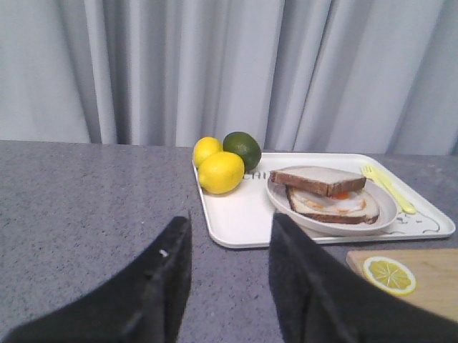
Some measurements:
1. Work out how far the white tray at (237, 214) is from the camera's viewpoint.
Roughly 0.517 meters from the viewpoint.
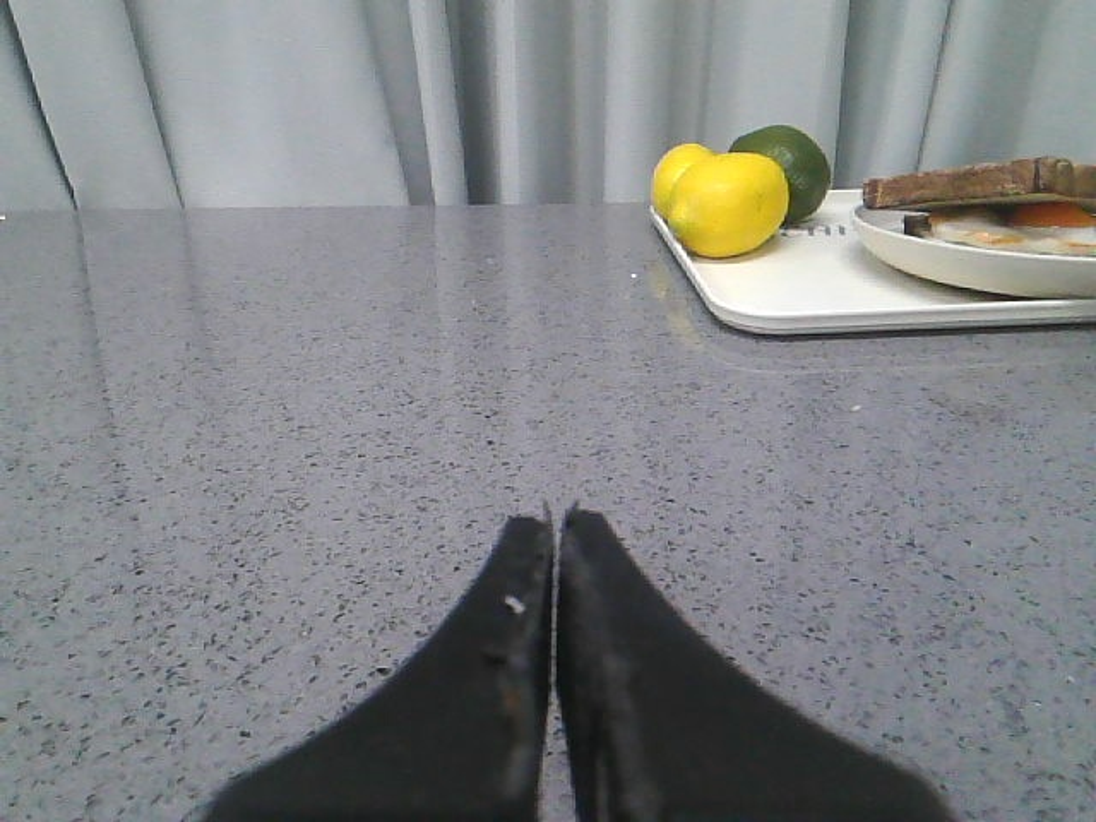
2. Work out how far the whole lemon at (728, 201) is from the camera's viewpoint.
Roughly 0.502 meters from the viewpoint.
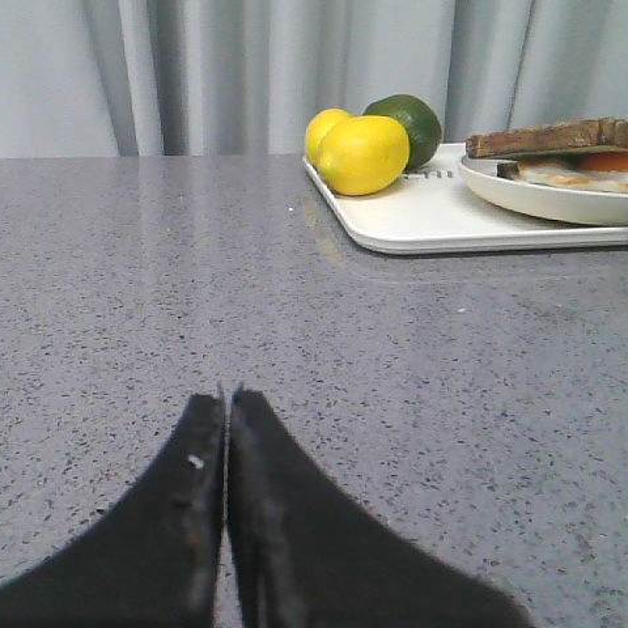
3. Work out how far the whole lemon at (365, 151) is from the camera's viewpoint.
Roughly 0.501 meters from the viewpoint.
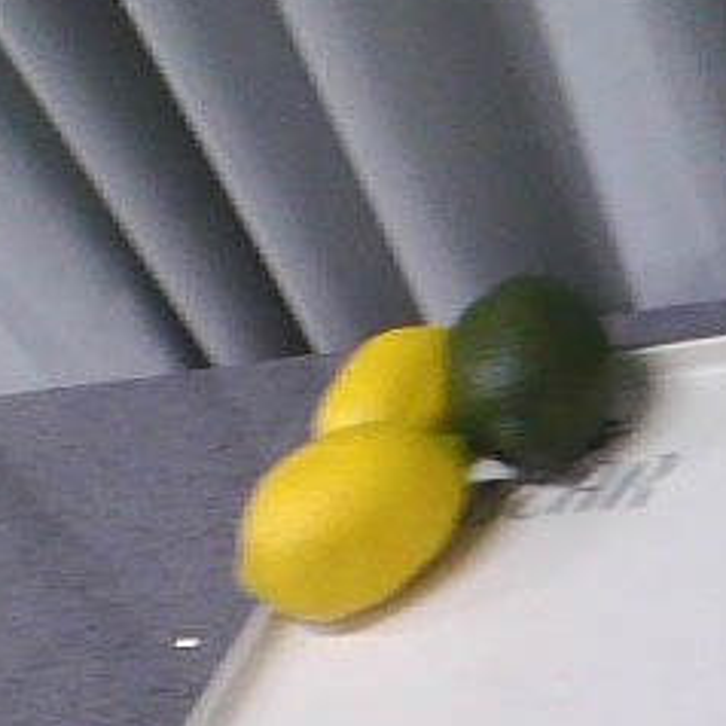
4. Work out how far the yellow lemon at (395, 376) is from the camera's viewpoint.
Roughly 0.590 meters from the viewpoint.
